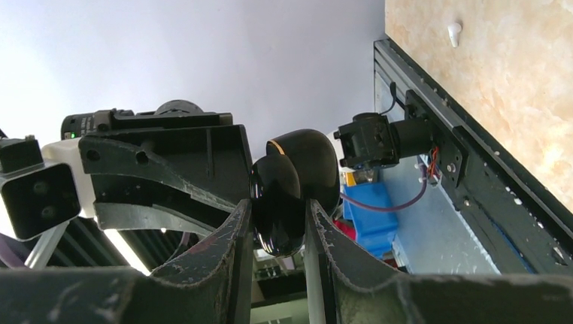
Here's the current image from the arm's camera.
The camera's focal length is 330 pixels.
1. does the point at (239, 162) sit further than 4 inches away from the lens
Yes
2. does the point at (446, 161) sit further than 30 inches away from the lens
No
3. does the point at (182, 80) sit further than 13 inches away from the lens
Yes
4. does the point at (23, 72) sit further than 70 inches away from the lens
No
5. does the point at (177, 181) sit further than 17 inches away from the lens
No
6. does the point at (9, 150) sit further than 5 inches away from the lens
Yes
